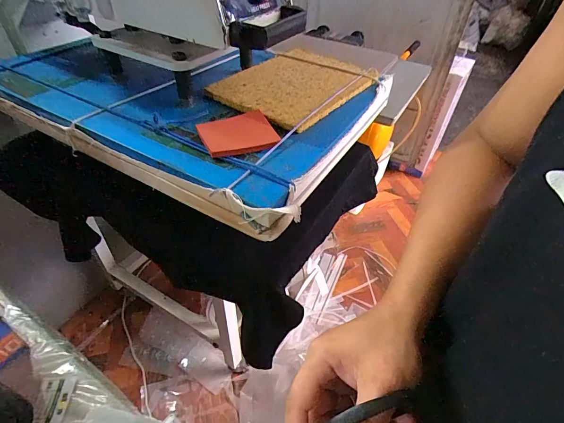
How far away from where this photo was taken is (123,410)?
0.417 metres

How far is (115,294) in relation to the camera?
137.9cm

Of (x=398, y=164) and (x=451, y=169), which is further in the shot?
(x=398, y=164)

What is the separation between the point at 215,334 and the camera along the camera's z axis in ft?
3.561

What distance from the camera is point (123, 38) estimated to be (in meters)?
0.497

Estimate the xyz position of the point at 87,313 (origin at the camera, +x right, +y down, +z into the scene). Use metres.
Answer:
(-0.782, 0.411, 1.329)

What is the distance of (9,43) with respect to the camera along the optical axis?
2.044 feet

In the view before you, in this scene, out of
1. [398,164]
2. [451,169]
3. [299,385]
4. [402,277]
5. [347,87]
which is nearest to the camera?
[299,385]

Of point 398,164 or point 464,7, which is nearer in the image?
point 464,7

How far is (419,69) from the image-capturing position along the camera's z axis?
42.28 inches

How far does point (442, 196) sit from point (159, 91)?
17.04 inches

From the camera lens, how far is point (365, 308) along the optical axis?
4.640 ft

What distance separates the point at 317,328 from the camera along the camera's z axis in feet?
4.367

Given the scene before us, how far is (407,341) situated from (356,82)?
17.07 inches

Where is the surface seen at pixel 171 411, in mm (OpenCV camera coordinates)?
(-366, 663, 1091)

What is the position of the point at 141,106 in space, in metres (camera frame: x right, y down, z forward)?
(-0.202, -0.150, 0.473)

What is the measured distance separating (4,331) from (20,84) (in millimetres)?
368

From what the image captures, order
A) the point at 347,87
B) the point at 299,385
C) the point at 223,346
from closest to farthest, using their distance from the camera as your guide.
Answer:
the point at 299,385 < the point at 347,87 < the point at 223,346

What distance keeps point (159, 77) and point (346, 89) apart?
0.974 feet

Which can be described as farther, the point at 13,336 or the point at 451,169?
the point at 13,336

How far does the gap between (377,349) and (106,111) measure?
0.452 m

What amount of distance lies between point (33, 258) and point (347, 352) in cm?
137.4

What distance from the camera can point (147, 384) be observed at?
1.131 m
